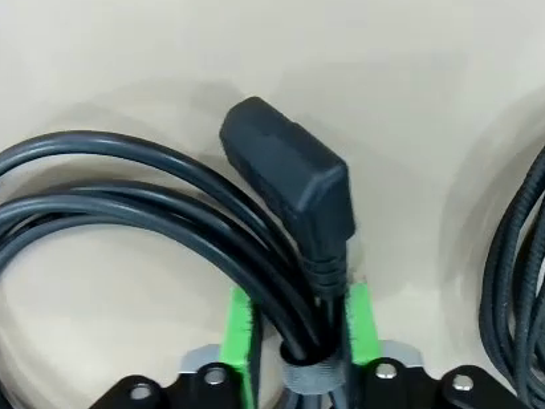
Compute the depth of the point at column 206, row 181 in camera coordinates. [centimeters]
13.7 cm
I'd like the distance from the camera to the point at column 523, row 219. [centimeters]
13.3 cm
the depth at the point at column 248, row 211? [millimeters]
137 mm
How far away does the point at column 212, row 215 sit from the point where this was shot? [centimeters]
13.6 cm
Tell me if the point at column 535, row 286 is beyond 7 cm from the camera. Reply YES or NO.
YES
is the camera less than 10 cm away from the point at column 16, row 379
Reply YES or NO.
NO
